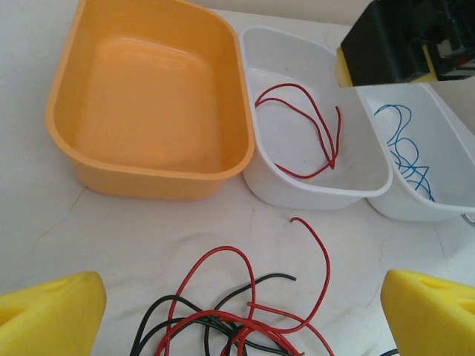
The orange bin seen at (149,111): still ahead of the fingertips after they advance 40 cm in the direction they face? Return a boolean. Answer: false
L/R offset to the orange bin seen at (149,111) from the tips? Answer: About 10.0 cm to the left.
